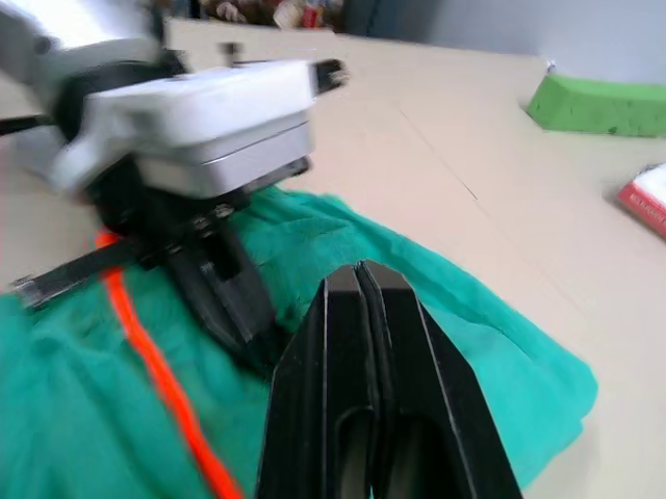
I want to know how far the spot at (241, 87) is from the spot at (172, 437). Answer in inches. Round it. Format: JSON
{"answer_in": 5}

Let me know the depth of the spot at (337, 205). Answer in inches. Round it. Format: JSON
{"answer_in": 9}

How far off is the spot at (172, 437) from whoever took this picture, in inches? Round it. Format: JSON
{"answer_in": 5}

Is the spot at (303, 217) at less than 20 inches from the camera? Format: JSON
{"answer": true}

